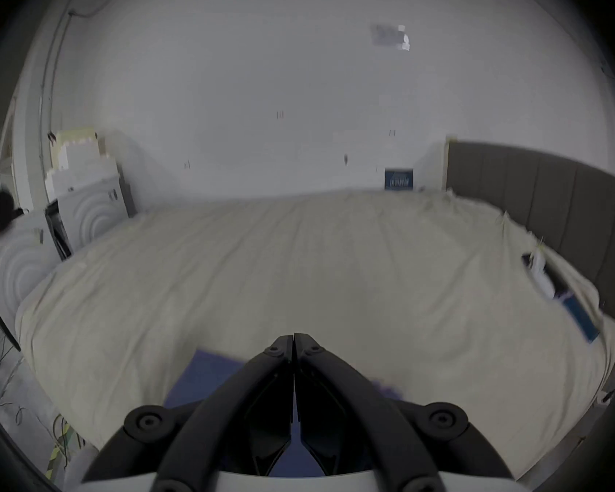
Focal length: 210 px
> Depth estimate for point (348, 187), please. (in m)
1.125 m.
> Can you see whether point (145, 347) or point (453, 168) is farther from the camera?
Point (453, 168).
> Quick sanity check: point (283, 94) more than 0.5 m out from the camera?
Yes.
> Tell me which of point (133, 232) and point (454, 181) sits nearer to the lens.
Point (133, 232).
> Where along the depth axis is point (251, 219), counting from the camera, in m?
0.730 m.
> Point (454, 181) is how far from point (283, 94), in m?
1.008 m.
> Now find how far point (145, 347) is from point (348, 187). (in m)
1.128 m.
